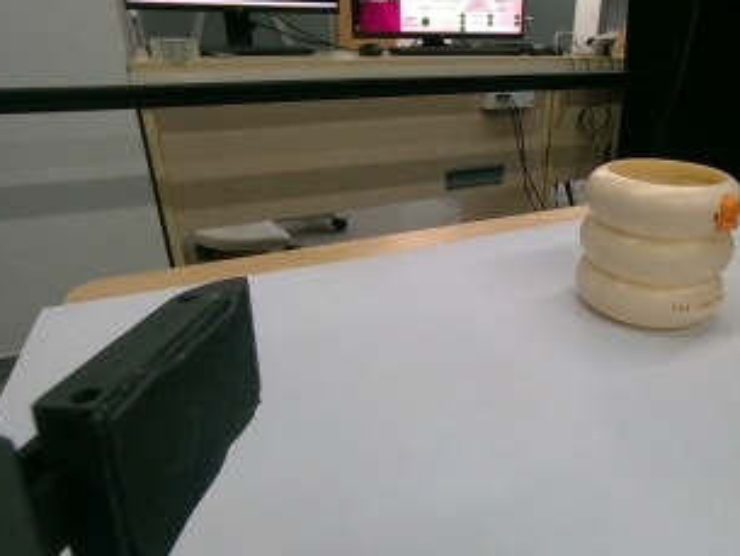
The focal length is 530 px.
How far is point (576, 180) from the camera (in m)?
1.972
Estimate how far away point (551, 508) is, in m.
0.222
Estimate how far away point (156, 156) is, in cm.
129.4
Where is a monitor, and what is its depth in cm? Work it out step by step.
Pixel: (433, 8)
Endpoints: (353, 9), (525, 9)
Apparent size = 525 - 353 = 172 px
True size ~ 61.3 cm
Distance = focal length * true size / apparent size = 530 * 61.3 / 172 = 188.9 cm
